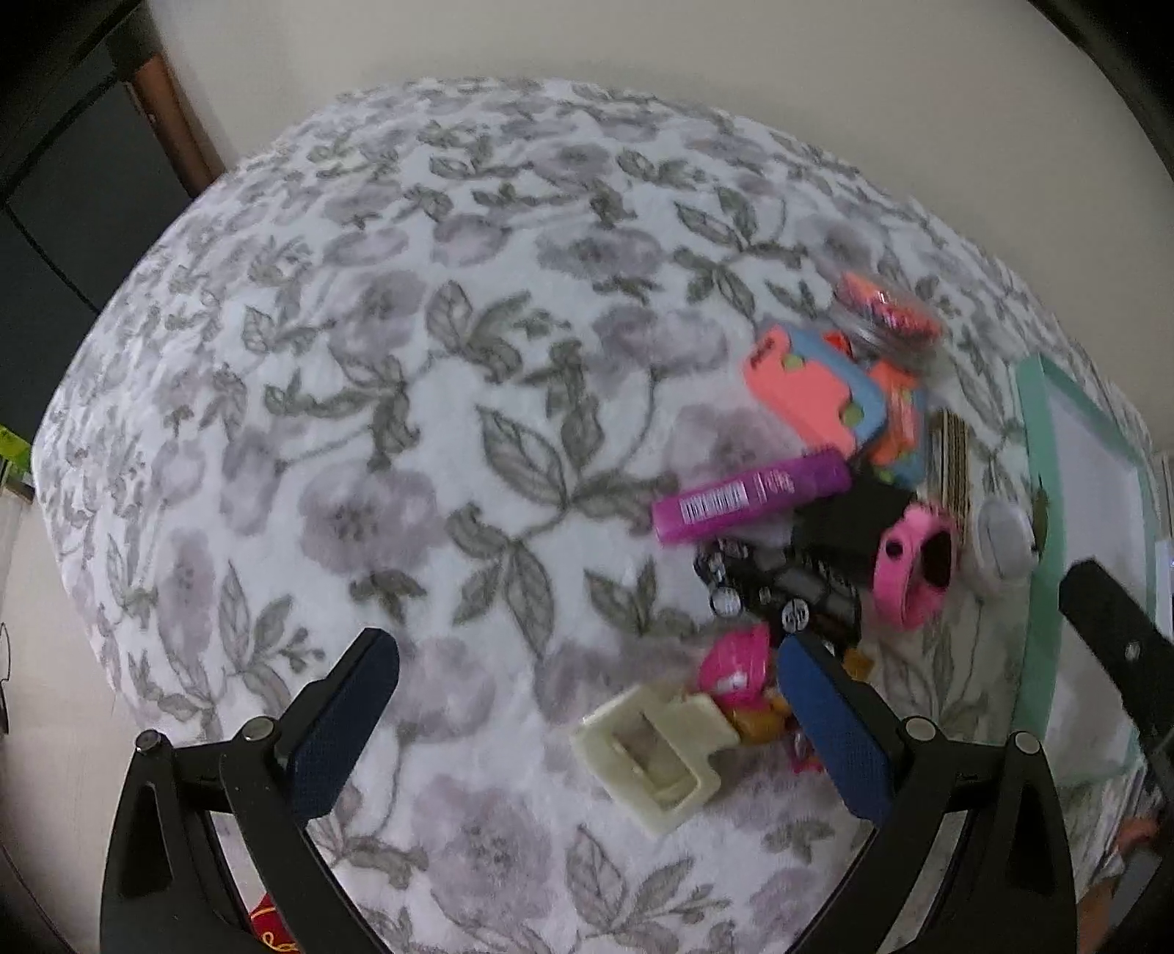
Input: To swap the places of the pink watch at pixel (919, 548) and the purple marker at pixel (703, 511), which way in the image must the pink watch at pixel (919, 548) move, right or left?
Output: left
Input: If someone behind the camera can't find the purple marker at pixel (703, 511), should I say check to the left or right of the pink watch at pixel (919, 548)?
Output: left
